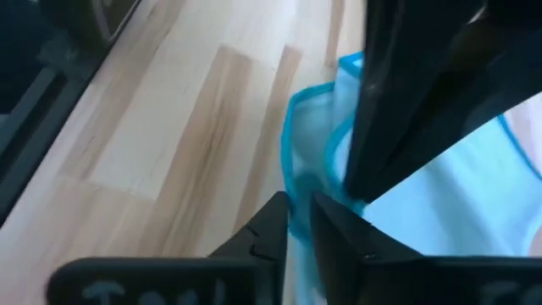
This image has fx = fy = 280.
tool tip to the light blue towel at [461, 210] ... 185 mm
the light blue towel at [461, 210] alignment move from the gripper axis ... 144 mm right, 65 mm down
